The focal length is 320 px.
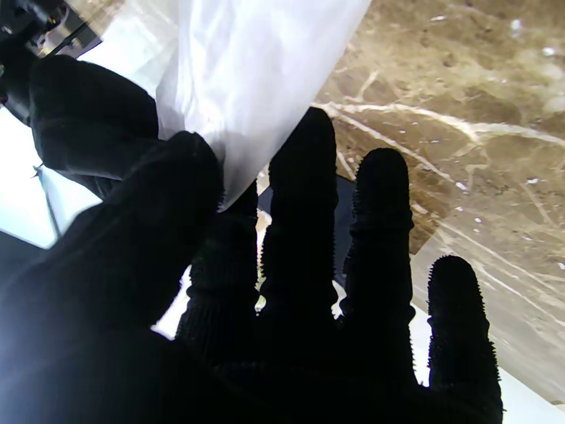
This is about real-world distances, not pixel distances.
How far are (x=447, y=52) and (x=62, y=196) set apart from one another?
289.5 centimetres

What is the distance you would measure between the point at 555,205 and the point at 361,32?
11.7 cm

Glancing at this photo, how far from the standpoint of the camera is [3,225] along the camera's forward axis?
2.844m

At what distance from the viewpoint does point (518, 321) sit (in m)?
0.289

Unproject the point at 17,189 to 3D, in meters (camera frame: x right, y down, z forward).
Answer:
(-2.217, -0.190, 2.621)

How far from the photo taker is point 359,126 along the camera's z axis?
21.6 centimetres

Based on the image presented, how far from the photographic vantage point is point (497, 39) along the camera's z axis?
106mm

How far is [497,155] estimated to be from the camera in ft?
0.481

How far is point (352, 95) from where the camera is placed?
0.630 feet

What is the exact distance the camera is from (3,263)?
9.668ft

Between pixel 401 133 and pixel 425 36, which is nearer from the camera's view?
pixel 425 36

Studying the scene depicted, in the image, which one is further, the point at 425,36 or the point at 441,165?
the point at 441,165

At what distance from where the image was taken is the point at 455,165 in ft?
0.571

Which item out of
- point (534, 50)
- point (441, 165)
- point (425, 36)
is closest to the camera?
point (534, 50)

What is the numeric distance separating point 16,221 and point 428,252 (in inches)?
141.10

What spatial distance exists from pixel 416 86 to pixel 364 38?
0.033m

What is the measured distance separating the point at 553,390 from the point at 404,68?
449 mm

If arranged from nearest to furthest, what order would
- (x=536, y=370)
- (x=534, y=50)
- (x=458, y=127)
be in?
1. (x=534, y=50)
2. (x=458, y=127)
3. (x=536, y=370)

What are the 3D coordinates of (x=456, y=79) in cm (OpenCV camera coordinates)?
(6.9, -5.3, 13.0)

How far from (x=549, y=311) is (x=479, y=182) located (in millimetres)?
134

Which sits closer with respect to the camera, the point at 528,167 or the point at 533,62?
the point at 533,62

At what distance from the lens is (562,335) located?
244 mm

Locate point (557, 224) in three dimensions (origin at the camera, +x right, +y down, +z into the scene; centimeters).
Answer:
(13.0, 0.6, 15.4)
